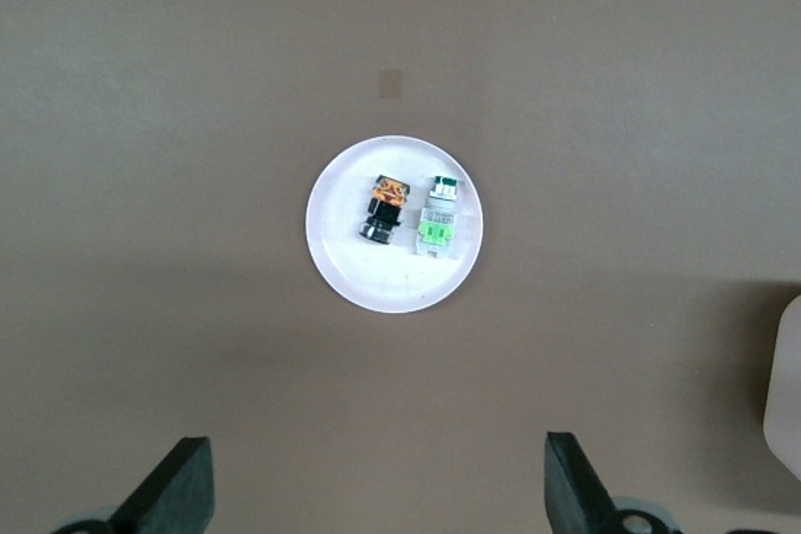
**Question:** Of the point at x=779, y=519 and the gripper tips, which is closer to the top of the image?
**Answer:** the gripper tips

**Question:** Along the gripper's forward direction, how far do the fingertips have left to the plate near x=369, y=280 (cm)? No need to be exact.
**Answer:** 44

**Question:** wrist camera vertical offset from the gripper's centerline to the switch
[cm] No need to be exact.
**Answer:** up: 5

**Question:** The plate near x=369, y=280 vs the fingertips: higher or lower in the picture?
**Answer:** higher

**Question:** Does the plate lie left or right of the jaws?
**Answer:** left

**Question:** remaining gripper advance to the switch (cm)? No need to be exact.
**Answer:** 41

